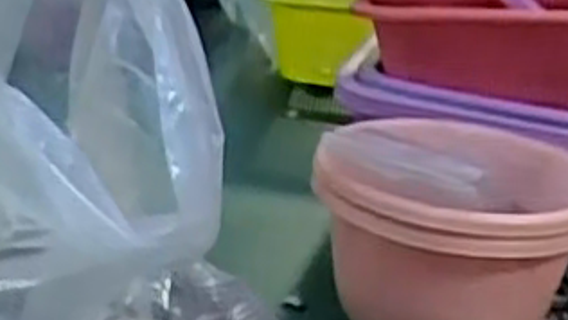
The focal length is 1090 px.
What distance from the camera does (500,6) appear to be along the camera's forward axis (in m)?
0.620

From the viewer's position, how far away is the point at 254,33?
1.036 m

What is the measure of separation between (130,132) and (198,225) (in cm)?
6.6

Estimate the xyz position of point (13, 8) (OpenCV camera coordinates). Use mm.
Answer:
(-130, -73, 522)

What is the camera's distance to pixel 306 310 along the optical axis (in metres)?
0.622

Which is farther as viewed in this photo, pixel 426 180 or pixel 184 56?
pixel 426 180

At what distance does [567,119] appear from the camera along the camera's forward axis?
0.649 m

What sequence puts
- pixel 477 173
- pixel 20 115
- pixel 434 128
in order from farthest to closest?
pixel 434 128, pixel 477 173, pixel 20 115

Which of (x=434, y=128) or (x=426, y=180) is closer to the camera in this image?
(x=426, y=180)

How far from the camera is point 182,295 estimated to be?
19.74 inches

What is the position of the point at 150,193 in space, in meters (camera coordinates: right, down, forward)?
(-0.051, 0.013, 0.419)

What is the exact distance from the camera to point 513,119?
2.129 feet

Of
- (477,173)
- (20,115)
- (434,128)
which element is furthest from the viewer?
(434,128)

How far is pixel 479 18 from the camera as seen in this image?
24.81 inches

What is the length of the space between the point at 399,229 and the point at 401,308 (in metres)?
0.063

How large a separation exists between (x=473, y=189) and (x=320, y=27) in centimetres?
36.7

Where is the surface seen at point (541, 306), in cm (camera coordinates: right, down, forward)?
(13.0, 7.4, 55.8)

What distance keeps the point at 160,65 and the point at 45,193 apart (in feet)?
0.232

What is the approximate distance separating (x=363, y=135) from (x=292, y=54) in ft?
1.236

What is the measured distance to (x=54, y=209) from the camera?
39.0 centimetres

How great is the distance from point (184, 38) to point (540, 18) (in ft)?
0.809

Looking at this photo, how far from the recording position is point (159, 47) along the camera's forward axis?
43.4cm

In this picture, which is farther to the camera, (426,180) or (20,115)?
(426,180)
